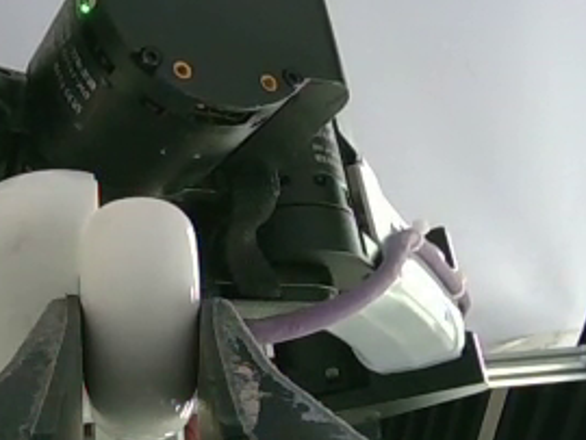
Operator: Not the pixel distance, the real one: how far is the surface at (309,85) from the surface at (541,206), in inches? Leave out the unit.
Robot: 35.1
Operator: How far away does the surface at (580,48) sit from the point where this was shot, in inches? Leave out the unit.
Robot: 37.2
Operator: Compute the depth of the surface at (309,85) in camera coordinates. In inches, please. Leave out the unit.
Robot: 7.7
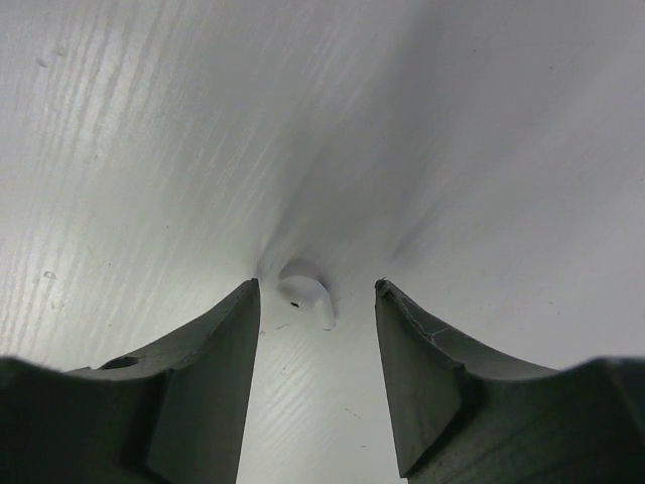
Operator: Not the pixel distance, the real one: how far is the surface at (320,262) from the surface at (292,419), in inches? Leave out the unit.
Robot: 4.1
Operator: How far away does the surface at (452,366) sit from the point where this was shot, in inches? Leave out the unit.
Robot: 2.8
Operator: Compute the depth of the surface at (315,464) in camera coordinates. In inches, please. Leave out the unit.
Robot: 9.2
